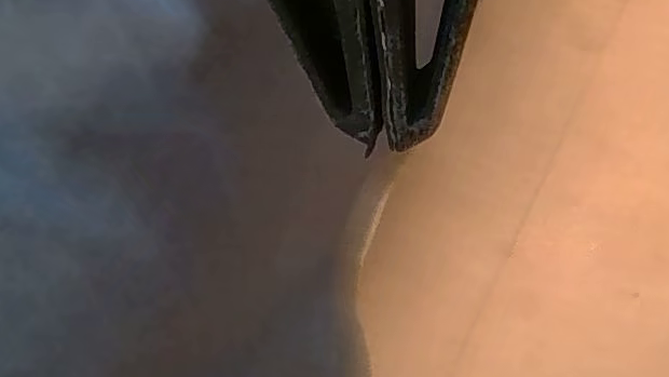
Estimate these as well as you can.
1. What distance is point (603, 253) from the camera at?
roughly 69.7 cm
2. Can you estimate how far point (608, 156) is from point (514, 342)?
roughly 21.5 cm
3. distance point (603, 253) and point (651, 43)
roughly 21.9 cm
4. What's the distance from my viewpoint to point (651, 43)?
roughly 66.1 cm
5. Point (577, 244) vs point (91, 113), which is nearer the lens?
point (91, 113)
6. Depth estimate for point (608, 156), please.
roughly 68.6 cm
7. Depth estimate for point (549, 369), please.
roughly 72.2 cm
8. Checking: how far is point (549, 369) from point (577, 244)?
roughly 13.2 cm
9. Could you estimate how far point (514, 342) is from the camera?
roughly 73.0 cm
